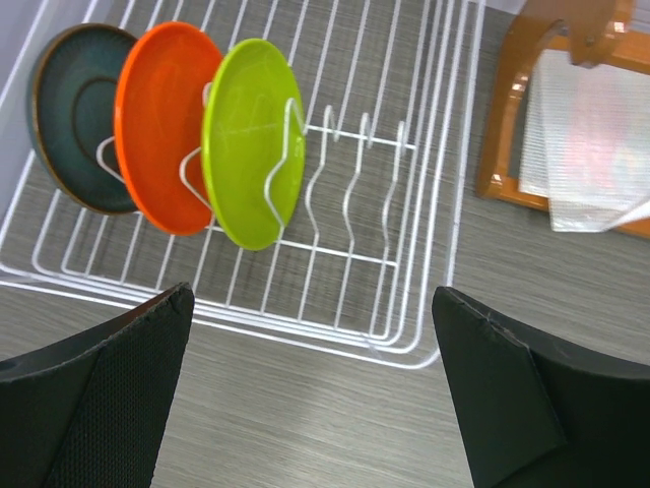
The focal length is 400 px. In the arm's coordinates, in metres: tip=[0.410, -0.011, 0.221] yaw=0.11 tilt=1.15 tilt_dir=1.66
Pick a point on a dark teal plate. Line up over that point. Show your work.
Dark teal plate: at (75, 73)
Going straight down, the gripper lands at: (308, 330)
Offset right in the picture ~ -0.161 m
Offset up in the picture ~ 0.164 m
Picture right, in the arm's axes = (cos(yaw), sin(yaw)) = (cos(0.11), sin(0.11)) = (0.994, 0.110)
Picture up, in the arm's axes = (-sin(yaw), cos(yaw)) = (-0.110, 0.994)
Move = offset right * picture right + offset up * picture up = -0.161 * (0.994, 0.110) + 0.164 * (-0.110, 0.994) = (-0.178, 0.145) m
New position = tip + move = (0.410, -0.011) + (-0.178, 0.145) = (0.232, 0.134) m
Distance to move = sqrt((-0.178)**2 + 0.145**2) = 0.230 m
Lined up before the move (within 0.02 m)? 0.230 >= 0.02, so no
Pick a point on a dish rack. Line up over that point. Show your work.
Dish rack: at (343, 285)
Going straight down, the gripper lands at: (308, 330)
Offset right in the picture ~ 0.030 m
Offset up in the picture ~ 0.039 m
Picture right, in the arm's axes = (cos(yaw), sin(yaw)) = (cos(0.11), sin(0.11)) = (0.994, 0.110)
Picture up, in the arm's axes = (-sin(yaw), cos(yaw)) = (-0.110, 0.994)
Move = offset right * picture right + offset up * picture up = 0.030 * (0.994, 0.110) + 0.039 * (-0.110, 0.994) = (0.026, 0.042) m
New position = tip + move = (0.410, -0.011) + (0.026, 0.042) = (0.436, 0.031) m
Distance to move = sqrt(0.026**2 + 0.042**2) = 0.049 m
Lined up before the move (within 0.02 m)? 0.049 >= 0.02, so no
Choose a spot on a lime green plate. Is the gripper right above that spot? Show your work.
Lime green plate: at (254, 85)
Going straight down, the gripper lands at: (308, 330)
Offset right in the picture ~ -0.040 m
Offset up in the picture ~ 0.157 m
Picture right, in the arm's axes = (cos(yaw), sin(yaw)) = (cos(0.11), sin(0.11)) = (0.994, 0.110)
Picture up, in the arm's axes = (-sin(yaw), cos(yaw)) = (-0.110, 0.994)
Move = offset right * picture right + offset up * picture up = -0.040 * (0.994, 0.110) + 0.157 * (-0.110, 0.994) = (-0.057, 0.152) m
New position = tip + move = (0.410, -0.011) + (-0.057, 0.152) = (0.353, 0.141) m
Distance to move = sqrt((-0.057)**2 + 0.152**2) = 0.162 m
Lined up (within 0.02 m)? 0.162 >= 0.02, so no
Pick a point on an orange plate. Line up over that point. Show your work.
Orange plate: at (173, 61)
Going straight down, the gripper lands at: (308, 330)
Offset right in the picture ~ -0.095 m
Offset up in the picture ~ 0.171 m
Picture right, in the arm's axes = (cos(yaw), sin(yaw)) = (cos(0.11), sin(0.11)) = (0.994, 0.110)
Picture up, in the arm's axes = (-sin(yaw), cos(yaw)) = (-0.110, 0.994)
Move = offset right * picture right + offset up * picture up = -0.095 * (0.994, 0.110) + 0.171 * (-0.110, 0.994) = (-0.113, 0.160) m
New position = tip + move = (0.410, -0.011) + (-0.113, 0.160) = (0.297, 0.149) m
Distance to move = sqrt((-0.113)**2 + 0.160**2) = 0.196 m
Lined up before the move (within 0.02 m)? 0.196 >= 0.02, so no
